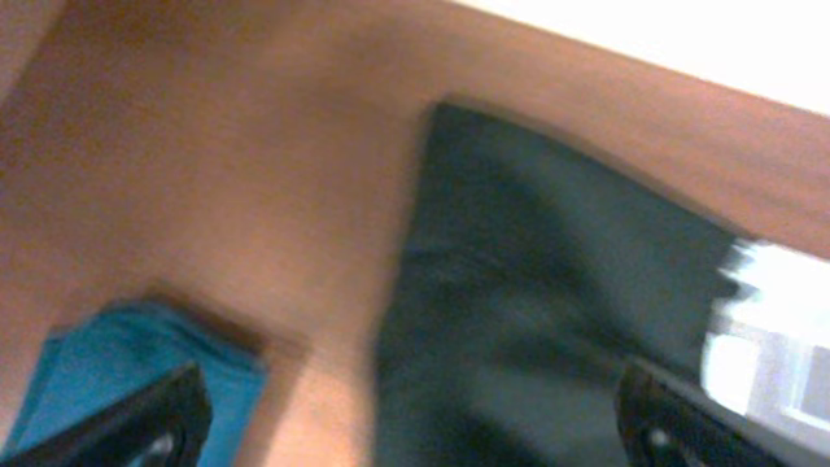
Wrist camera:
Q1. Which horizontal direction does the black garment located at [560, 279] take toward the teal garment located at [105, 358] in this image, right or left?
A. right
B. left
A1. B. left

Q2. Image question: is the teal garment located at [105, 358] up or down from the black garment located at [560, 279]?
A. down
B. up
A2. A. down

